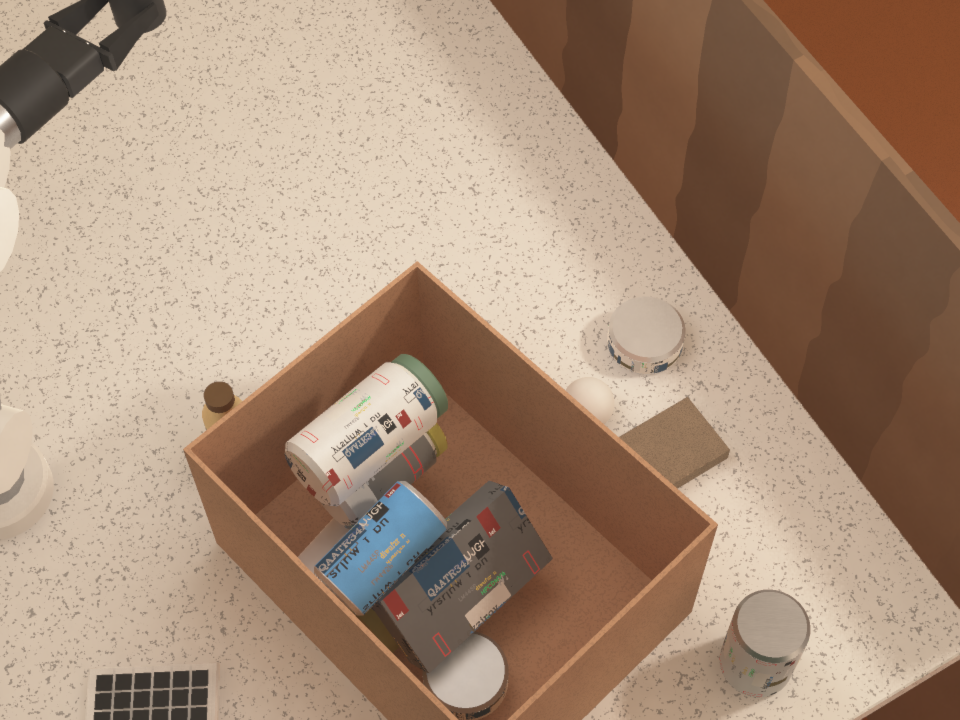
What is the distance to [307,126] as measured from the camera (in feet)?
6.517

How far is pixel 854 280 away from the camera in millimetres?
1796

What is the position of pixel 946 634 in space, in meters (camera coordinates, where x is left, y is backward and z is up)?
(-0.475, -1.661, -0.280)

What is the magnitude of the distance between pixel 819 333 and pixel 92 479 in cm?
85.3

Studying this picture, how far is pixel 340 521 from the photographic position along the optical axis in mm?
1632

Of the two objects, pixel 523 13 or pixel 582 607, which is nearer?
pixel 582 607

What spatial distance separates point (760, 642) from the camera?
1542mm

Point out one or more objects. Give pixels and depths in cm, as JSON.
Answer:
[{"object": "box", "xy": [678, 443], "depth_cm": 174.5}]

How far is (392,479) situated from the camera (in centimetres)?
160.7

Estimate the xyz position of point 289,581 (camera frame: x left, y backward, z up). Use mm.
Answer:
(180, -1543, -210)

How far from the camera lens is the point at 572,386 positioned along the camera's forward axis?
5.743 ft

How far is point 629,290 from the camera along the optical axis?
1868 mm

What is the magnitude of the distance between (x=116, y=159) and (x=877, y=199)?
89.6 centimetres

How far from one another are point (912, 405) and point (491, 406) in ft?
1.560

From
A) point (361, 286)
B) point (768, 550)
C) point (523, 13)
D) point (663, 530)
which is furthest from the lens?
point (523, 13)

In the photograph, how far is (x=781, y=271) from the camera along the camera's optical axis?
6.390 ft

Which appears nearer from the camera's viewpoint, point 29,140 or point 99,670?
point 99,670

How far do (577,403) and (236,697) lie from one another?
1.495 feet
